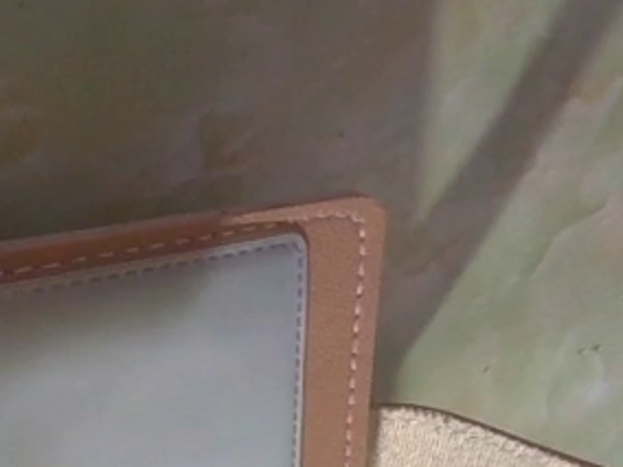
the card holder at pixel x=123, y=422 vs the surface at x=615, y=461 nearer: The card holder at pixel x=123, y=422.
